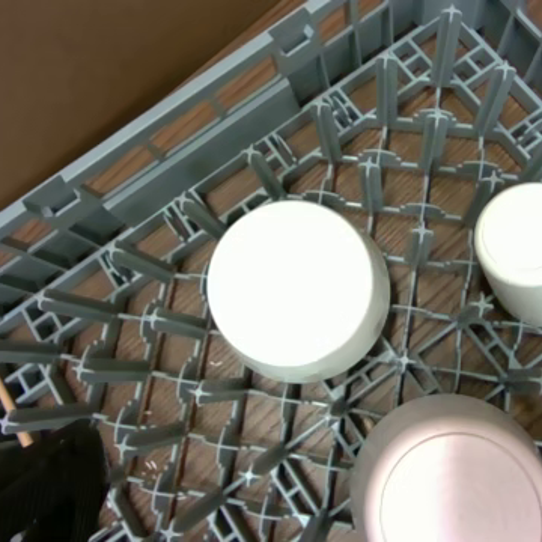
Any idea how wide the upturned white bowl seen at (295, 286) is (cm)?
roughly 11.2 centimetres

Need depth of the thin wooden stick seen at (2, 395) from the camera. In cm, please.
roughly 36.3 centimetres

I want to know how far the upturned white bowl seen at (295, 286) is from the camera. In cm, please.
roughly 28.0 centimetres

